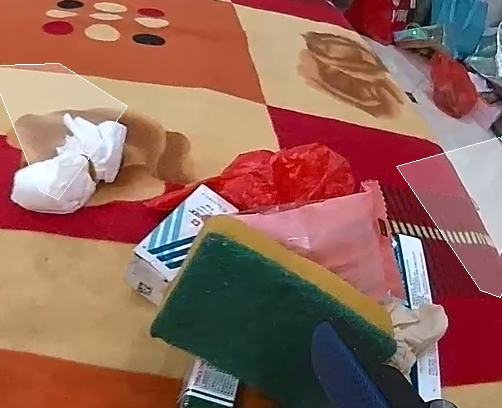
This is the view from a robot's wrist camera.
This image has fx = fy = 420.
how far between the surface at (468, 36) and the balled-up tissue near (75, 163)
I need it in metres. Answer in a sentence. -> A straight line from the surface at (468, 36) to the balled-up tissue near (75, 163) would be 2.303 m long.
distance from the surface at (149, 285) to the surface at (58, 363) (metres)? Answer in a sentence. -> The segment joining the surface at (149, 285) and the surface at (58, 363) has a length of 0.064 m.
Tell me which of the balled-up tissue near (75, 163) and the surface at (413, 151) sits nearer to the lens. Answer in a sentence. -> The nearer to the camera, of the balled-up tissue near (75, 163) and the surface at (413, 151), is the balled-up tissue near (75, 163).
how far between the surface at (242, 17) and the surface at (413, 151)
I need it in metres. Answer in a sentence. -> A straight line from the surface at (242, 17) to the surface at (413, 151) would be 0.285 m long.
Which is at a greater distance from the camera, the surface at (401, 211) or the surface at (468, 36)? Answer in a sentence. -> Of the surface at (401, 211) and the surface at (468, 36), the one with the larger depth is the surface at (468, 36).
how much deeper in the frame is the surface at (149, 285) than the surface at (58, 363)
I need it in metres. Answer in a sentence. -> Relative to the surface at (58, 363), the surface at (149, 285) is further back by 0.034 m.
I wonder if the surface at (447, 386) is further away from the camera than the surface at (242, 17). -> no
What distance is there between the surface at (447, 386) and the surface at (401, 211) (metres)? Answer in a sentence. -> The vector from the surface at (447, 386) to the surface at (401, 211) has a length of 0.153 m.
